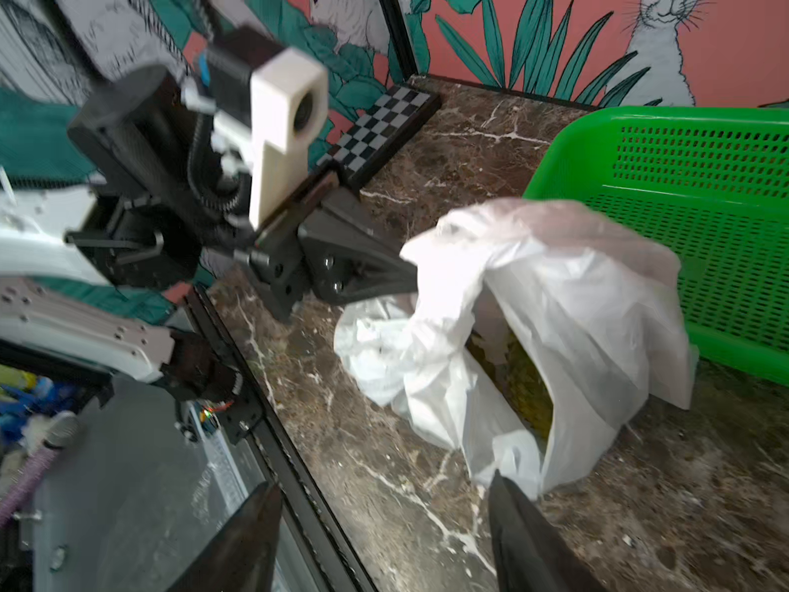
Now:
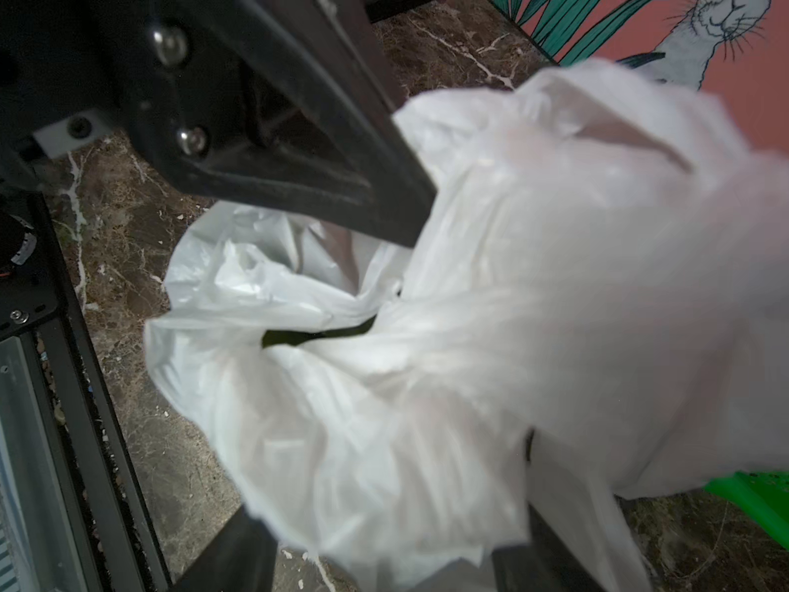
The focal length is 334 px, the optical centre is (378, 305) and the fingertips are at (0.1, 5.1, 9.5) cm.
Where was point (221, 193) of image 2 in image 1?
[351, 300]
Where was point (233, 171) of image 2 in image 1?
[353, 291]
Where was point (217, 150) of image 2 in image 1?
[346, 285]
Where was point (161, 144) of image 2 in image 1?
[328, 292]
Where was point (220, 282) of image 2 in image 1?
[358, 338]
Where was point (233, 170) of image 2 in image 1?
[353, 290]
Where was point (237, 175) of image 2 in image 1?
[355, 292]
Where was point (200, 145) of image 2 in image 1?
[340, 287]
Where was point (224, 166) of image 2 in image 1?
[350, 290]
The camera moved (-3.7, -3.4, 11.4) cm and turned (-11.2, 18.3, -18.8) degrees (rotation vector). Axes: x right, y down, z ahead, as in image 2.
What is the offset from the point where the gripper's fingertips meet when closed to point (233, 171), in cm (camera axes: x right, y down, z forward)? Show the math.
In image 1: (353, 291)
Lens distortion: small, but non-square pixels can throw off triangulation
Estimated depth ≈ 8.6 cm
Right of the camera ≈ -3.7 cm
Down from the camera ≈ -3.2 cm
From the fingertips = (right, down, depth) - fingertips = (-3.7, -3.2, 8.6) - (0.1, 5.1, 9.5) = (-3.8, -8.3, -0.9) cm
Between the fingers? no
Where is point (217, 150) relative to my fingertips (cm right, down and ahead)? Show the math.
In image 1: (346, 285)
Lens distortion: small, but non-square pixels can throw off triangulation
Estimated depth ≈ 8.7 cm
Right of the camera ≈ -4.2 cm
Down from the camera ≈ -3.8 cm
From the fingertips = (right, down, depth) - fingertips = (-4.2, -3.8, 8.7) - (0.1, 5.1, 9.5) = (-4.3, -8.9, -0.8) cm
Between the fingers? no
